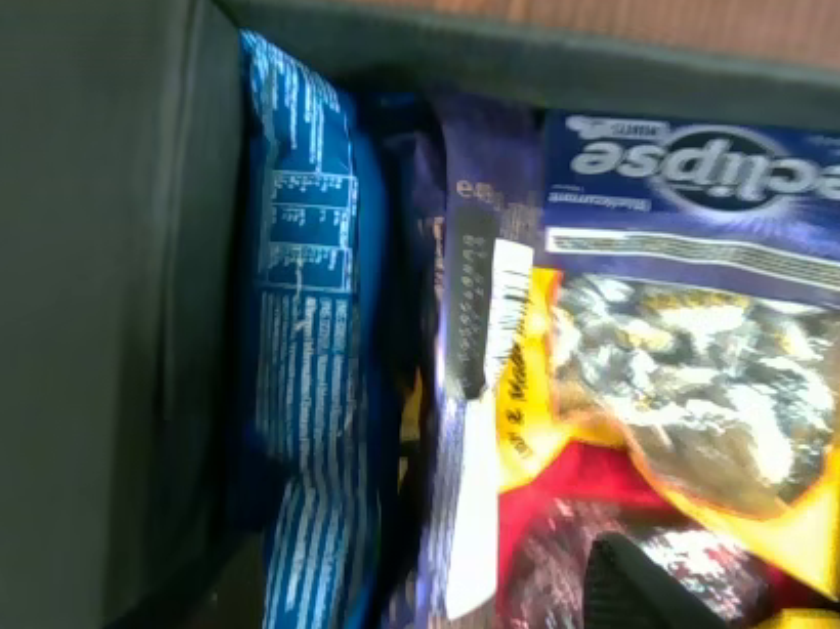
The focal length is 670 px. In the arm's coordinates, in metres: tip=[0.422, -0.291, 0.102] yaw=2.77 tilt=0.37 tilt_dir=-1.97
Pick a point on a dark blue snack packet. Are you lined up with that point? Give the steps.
Dark blue snack packet: pixel (316, 390)
Spot straight below the gripper: (411, 489)
Offset right in the picture ≈ -0.020 m
Offset up in the picture ≈ 0.017 m
Picture right, in the arm's axes = (cos(yaw), sin(yaw)) = (cos(2.77), sin(2.77)) = (-0.932, 0.363)
Picture up, in the arm's axes = (-sin(yaw), cos(yaw)) = (-0.363, -0.932)
Move = offset right · picture right + offset up · picture up = -0.020 · (-0.932, 0.363) + 0.017 · (-0.363, -0.932) = (0.012, -0.023) m
Goal = tip + move = (0.422, -0.291) + (0.012, -0.023) = (0.434, -0.314) m
Distance to move = √(0.012² + (-0.023)²) = 0.026 m
Lined up (within 0.02 m)? 0.026 ≥ 0.02, so no
